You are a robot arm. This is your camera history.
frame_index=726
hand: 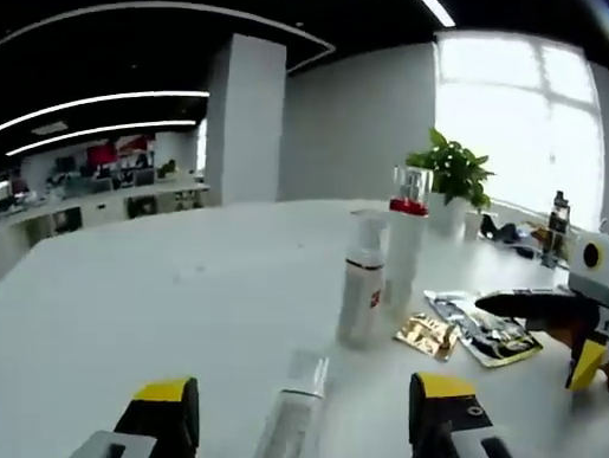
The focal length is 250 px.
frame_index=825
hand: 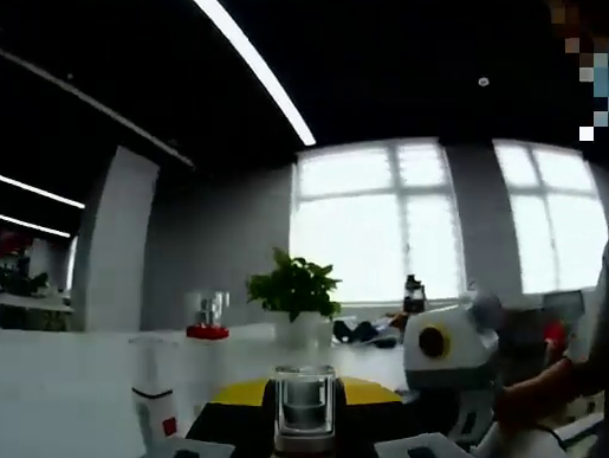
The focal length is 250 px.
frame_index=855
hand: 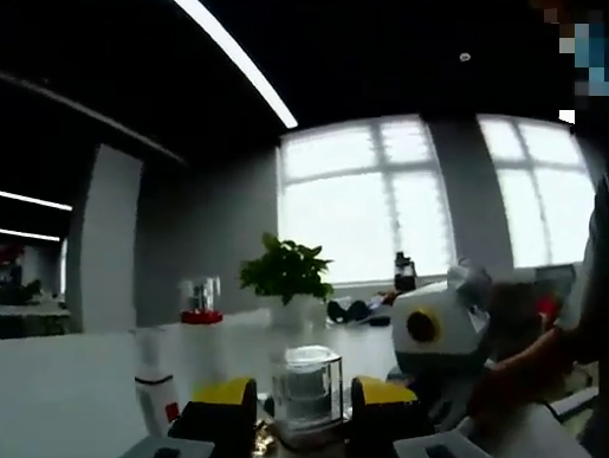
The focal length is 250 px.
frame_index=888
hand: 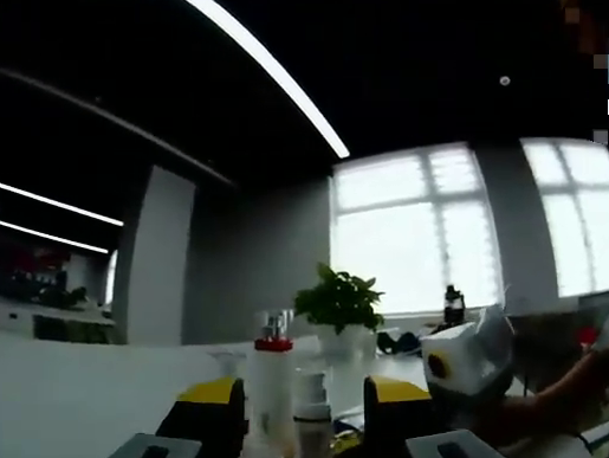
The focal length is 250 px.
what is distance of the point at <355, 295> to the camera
About 94.7 cm from the camera.
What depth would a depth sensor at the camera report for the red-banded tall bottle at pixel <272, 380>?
The red-banded tall bottle at pixel <272, 380> sits about 23.7 cm away.
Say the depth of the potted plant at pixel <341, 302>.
Depth: 92.6 cm.
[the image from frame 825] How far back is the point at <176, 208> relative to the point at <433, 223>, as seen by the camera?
Roughly 112.8 cm.
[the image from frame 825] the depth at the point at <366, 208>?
About 251.5 cm from the camera.
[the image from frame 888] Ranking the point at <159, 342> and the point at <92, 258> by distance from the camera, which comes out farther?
That's the point at <92, 258>.
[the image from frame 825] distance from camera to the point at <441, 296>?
201.2 cm.
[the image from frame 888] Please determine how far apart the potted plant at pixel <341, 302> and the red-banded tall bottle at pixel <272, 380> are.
About 72.0 cm.
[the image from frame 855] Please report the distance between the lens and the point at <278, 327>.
Roughly 87.4 cm.
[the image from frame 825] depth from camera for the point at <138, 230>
It's 247.4 cm away.
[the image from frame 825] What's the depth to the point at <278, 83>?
Its depth is about 177.6 cm.
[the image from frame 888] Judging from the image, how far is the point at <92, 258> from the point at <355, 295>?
Close to 468.4 cm.
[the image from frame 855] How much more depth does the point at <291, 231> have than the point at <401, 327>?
246.8 cm more distance.
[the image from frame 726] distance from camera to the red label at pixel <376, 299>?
It's about 20.1 cm away.
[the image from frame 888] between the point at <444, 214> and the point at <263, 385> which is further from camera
That's the point at <444, 214>.
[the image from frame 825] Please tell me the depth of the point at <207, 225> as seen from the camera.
That's 305.8 cm.
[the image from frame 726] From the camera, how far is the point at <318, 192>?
Maybe 335.2 cm.
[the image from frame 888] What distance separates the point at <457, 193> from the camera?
Looks like 221.7 cm.
